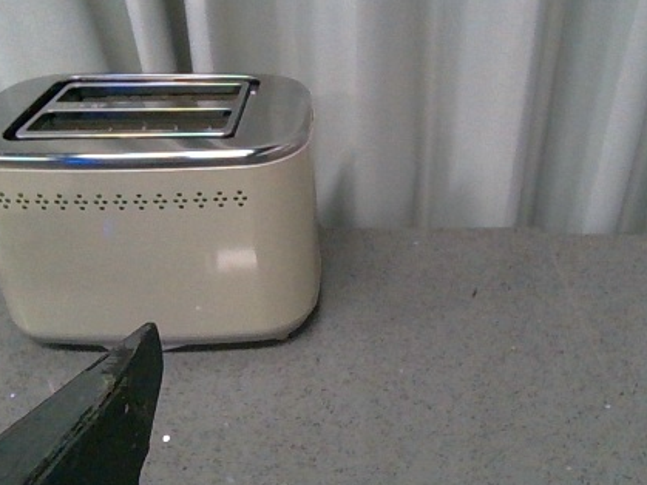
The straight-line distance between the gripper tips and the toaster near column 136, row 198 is three hundred forty-six millimetres.
